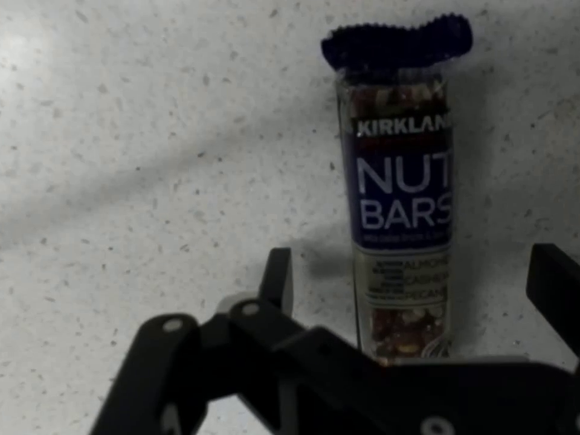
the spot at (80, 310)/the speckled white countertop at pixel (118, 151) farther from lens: The spot at (80, 310).
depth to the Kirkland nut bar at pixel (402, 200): 13.6 cm.
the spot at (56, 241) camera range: 17.1 cm.
